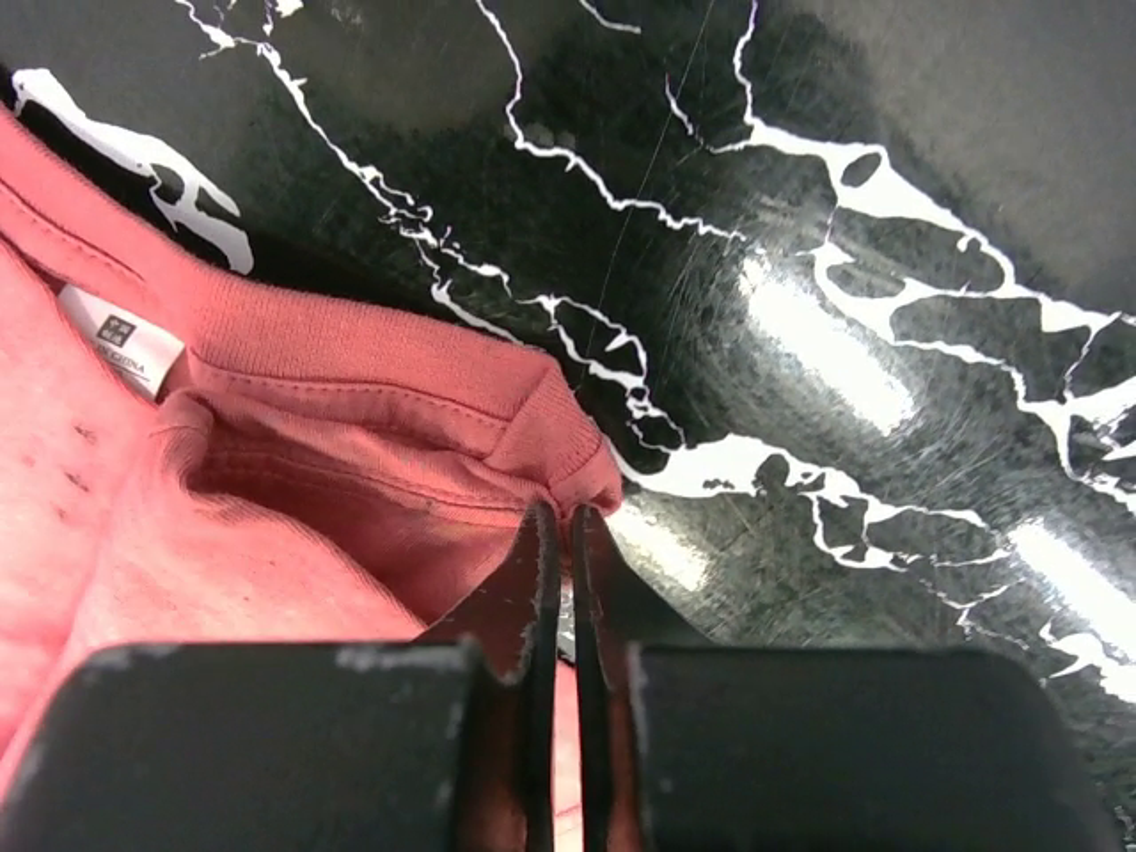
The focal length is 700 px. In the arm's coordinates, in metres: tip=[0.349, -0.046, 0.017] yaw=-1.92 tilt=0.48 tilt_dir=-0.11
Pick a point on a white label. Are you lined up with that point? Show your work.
White label: at (121, 338)
Going straight down, the gripper lands at: (566, 524)
Gap right in the picture ≈ -0.093 m
Gap up in the picture ≈ 0.039 m
Picture right, in the arm's axes = (cos(yaw), sin(yaw)) = (cos(-1.92), sin(-1.92)) = (-0.342, -0.940)
Picture up, in the arm's axes = (-sin(yaw), cos(yaw)) = (0.940, -0.342)
Move = gap right × picture right + gap up × picture up = -0.093 × (-0.342, -0.940) + 0.039 × (0.940, -0.342) = (0.068, 0.074) m
Goal = tip + move = (0.349, -0.046) + (0.068, 0.074) = (0.417, 0.028) m
Distance to move = √(0.068² + 0.074²) = 0.100 m
Lined up (within 0.02 m)? 0.100 ≥ 0.02, so no
